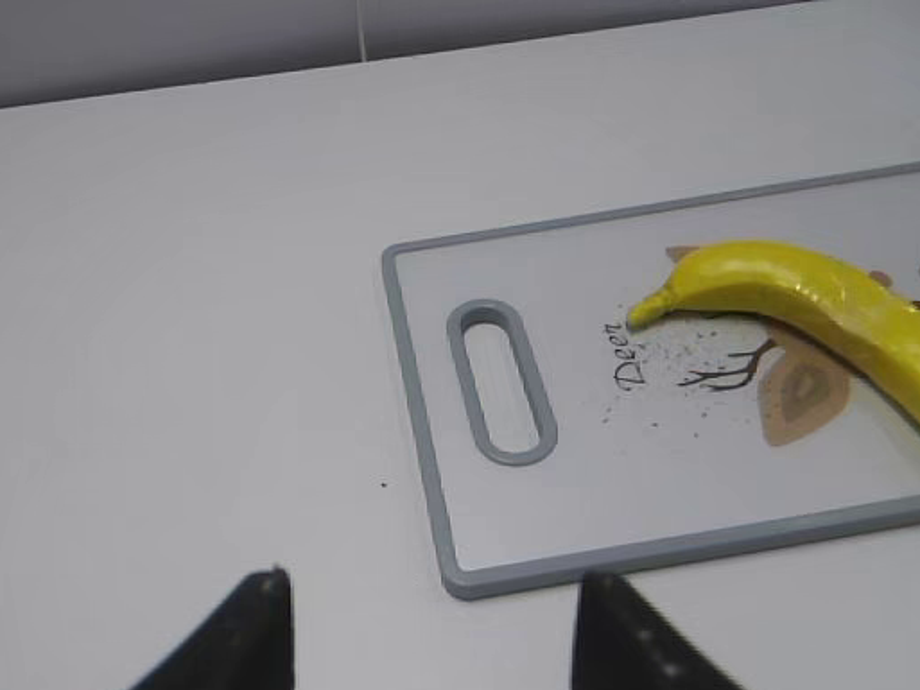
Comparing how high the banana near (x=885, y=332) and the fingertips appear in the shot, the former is higher.
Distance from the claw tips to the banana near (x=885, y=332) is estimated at 36.6 centimetres.
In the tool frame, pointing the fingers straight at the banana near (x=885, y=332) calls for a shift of 21.2 centimetres right and 4.0 centimetres down.
